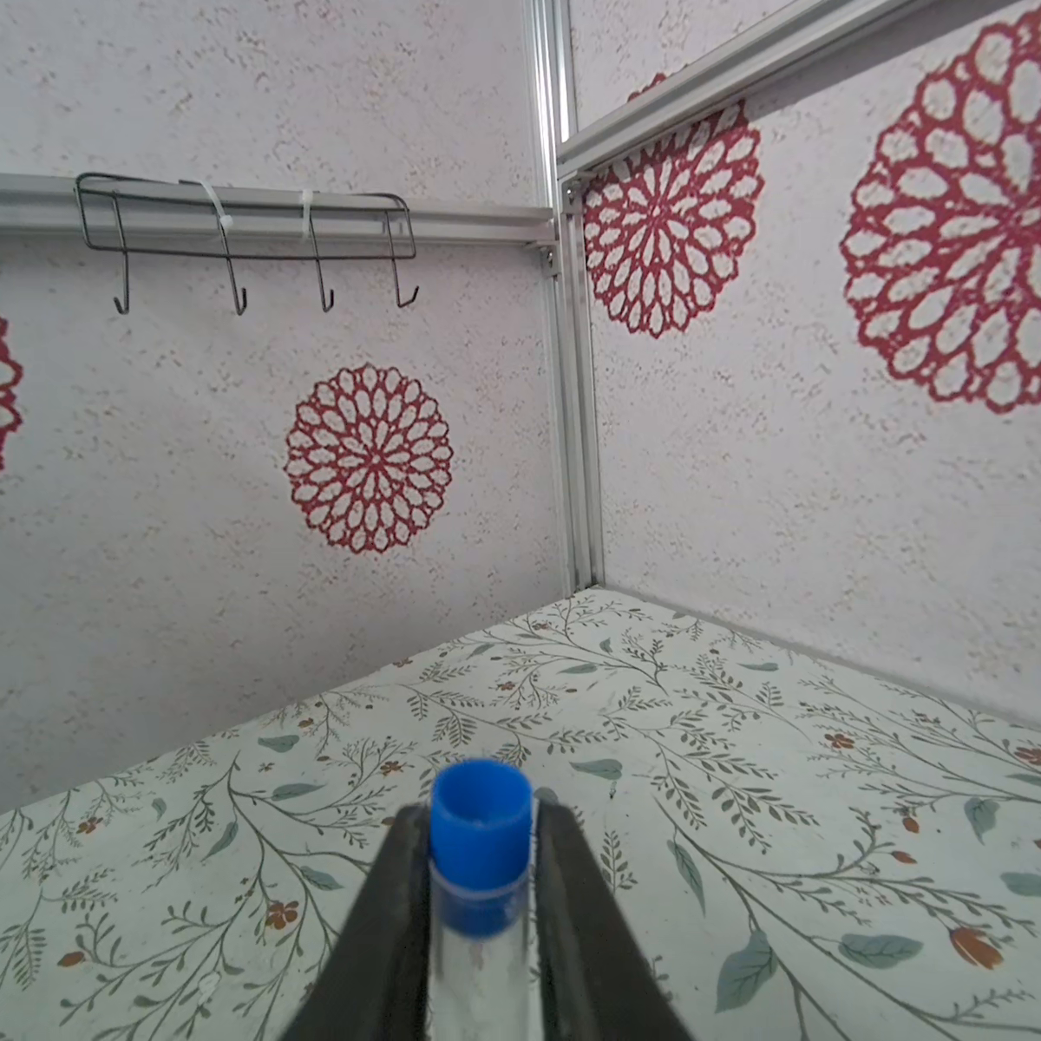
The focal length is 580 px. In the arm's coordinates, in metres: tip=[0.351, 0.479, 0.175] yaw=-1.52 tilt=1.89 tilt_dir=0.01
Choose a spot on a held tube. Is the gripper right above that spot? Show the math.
Held tube: at (475, 983)
Going straight down, the gripper lands at: (479, 838)
Error right in the image ≈ -0.002 m
Error up in the image ≈ -0.013 m
Image right, in the arm's axes = (cos(yaw), sin(yaw)) = (cos(-1.52), sin(-1.52)) = (0.051, -0.999)
Image up, in the arm's axes = (-sin(yaw), cos(yaw)) = (0.999, 0.051)
Move = error right · image right + error up · image up = -0.002 · (0.051, -0.999) + (-0.013) · (0.999, 0.051) = (-0.013, 0.001) m
Goal = tip + move = (0.351, 0.479) + (-0.013, 0.001) = (0.338, 0.480) m
Distance to move = √((-0.013)² + 0.001²) = 0.013 m
Lined up (within 0.02 m)? 0.013 < 0.02, so yes
